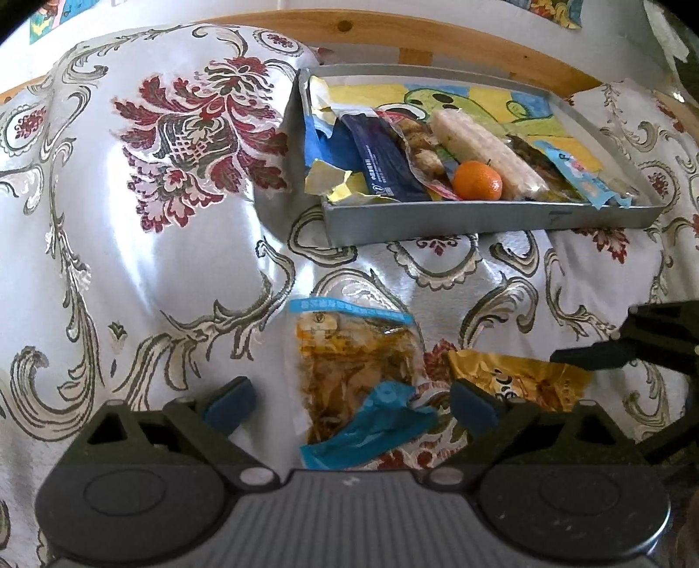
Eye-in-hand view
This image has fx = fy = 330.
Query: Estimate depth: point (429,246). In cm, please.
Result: Roughly 19.3 cm
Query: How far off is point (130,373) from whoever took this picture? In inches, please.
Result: Roughly 4.3 in
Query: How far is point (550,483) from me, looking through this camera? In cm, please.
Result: Roughly 4.7 cm
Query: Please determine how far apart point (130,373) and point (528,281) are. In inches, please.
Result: Roughly 9.0 in
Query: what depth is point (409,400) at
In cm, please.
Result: Roughly 15.3 cm
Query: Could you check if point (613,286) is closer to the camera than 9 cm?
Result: No
